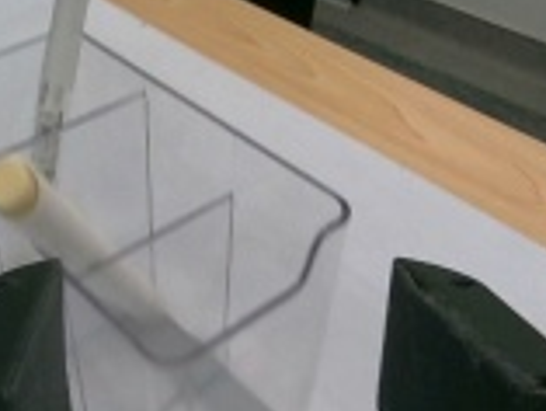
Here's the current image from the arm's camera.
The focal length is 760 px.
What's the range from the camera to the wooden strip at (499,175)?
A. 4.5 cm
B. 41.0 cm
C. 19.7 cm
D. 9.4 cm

B

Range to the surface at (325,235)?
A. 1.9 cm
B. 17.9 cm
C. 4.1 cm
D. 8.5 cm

B

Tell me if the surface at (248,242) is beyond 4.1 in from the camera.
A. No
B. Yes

B

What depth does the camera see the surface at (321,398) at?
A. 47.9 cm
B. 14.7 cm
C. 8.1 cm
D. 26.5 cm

D

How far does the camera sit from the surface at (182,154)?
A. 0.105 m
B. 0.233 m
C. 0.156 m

B

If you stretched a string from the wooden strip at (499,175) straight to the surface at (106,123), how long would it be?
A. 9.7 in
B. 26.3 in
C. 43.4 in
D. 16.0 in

A

